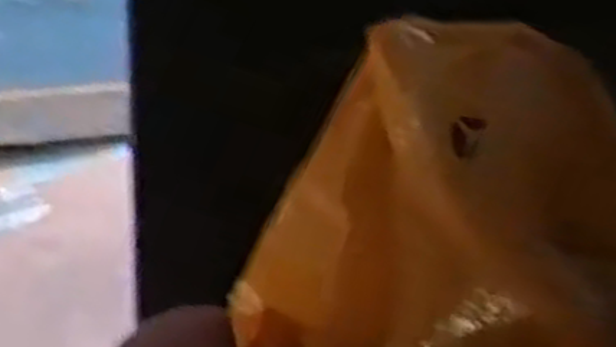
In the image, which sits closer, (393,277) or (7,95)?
(393,277)

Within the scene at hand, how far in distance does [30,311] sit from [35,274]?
0.294 ft

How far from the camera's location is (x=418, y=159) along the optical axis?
62.3 cm

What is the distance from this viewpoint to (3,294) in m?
1.529

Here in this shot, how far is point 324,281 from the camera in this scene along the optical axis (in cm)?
65.8

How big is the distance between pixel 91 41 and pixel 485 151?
1.150m

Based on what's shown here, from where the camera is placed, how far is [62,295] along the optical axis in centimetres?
149.3

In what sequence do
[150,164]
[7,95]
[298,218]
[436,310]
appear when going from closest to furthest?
[436,310] < [298,218] < [150,164] < [7,95]

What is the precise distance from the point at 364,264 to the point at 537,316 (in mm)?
119

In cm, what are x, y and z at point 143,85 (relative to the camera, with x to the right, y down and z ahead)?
(-13.1, -7.0, 83.7)

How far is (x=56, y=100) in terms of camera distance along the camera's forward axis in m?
1.831

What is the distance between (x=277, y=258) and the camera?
2.309ft

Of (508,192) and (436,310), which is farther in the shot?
(508,192)

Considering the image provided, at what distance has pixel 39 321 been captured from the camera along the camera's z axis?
145.6 cm

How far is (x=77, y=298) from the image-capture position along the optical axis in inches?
58.11

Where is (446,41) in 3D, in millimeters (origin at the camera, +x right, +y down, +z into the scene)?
(90, -85, 679)

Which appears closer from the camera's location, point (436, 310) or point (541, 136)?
point (436, 310)

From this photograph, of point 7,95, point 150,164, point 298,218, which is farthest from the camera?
point 7,95

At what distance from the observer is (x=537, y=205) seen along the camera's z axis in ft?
2.326

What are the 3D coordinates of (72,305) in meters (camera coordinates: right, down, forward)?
(-0.327, 0.184, 1.468)

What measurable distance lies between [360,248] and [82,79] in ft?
4.127

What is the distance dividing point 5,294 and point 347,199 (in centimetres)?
100.0

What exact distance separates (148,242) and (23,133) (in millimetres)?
1064
